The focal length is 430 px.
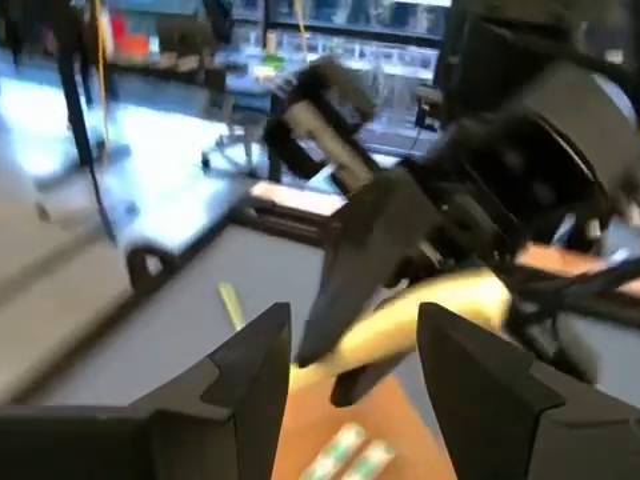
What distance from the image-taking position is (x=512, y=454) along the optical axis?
6.5cm

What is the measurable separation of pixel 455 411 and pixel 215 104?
298.8 centimetres

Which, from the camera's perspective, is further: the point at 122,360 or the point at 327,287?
the point at 122,360

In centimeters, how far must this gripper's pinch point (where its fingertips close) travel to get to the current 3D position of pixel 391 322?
3.4

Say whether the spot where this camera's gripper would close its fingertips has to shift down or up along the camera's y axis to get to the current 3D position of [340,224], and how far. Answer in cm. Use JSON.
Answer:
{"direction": "up", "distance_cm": 2.7}

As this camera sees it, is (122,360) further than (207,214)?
No

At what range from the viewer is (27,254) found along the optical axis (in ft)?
6.725

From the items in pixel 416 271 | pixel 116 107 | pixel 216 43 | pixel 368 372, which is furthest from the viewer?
pixel 116 107

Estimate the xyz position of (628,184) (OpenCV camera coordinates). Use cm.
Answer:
(11.3, -2.0, 15.8)

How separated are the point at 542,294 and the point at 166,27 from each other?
2297mm

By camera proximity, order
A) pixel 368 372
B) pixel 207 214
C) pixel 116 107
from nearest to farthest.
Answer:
pixel 368 372 → pixel 207 214 → pixel 116 107

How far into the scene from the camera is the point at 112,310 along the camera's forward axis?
19.59 inches

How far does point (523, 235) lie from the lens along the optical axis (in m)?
0.187

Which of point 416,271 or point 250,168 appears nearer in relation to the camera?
point 416,271

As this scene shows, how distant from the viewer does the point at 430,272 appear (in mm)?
181

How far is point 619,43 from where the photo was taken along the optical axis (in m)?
0.202

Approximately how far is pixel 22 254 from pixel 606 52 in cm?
243.1

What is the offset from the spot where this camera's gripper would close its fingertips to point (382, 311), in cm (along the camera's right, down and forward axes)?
(1.2, 0.4, 3.6)

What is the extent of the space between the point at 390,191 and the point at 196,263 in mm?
486

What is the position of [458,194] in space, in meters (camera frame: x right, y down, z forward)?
(0.058, -0.019, 0.184)

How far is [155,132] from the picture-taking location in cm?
354.8

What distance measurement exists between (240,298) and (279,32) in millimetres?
2990

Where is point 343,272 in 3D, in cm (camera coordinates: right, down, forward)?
(0.9, 1.3, 16.8)

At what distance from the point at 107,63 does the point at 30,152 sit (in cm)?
143.1

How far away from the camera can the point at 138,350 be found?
47.4 centimetres

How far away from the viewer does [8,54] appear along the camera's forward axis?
2194 millimetres

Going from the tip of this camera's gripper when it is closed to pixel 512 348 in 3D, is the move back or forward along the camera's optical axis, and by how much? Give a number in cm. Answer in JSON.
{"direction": "back", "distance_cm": 3.0}
